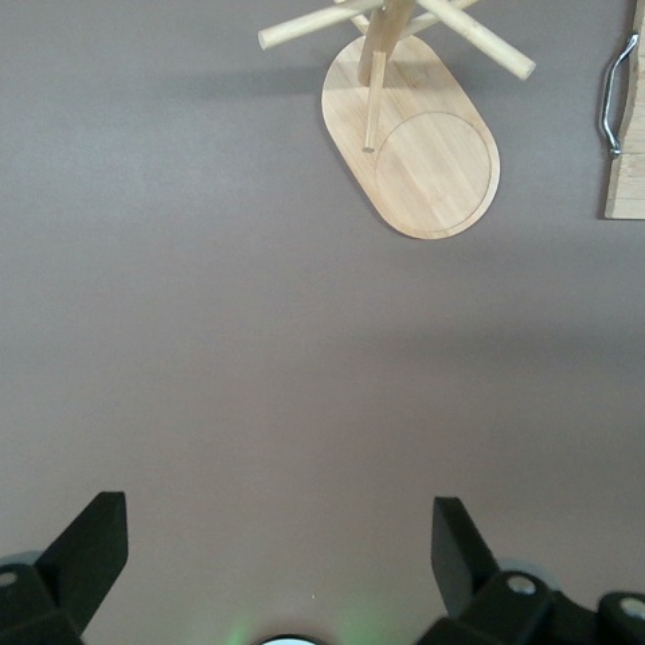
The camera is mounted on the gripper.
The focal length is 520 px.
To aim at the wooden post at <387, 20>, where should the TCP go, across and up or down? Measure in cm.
5.6 right, 24.0 up
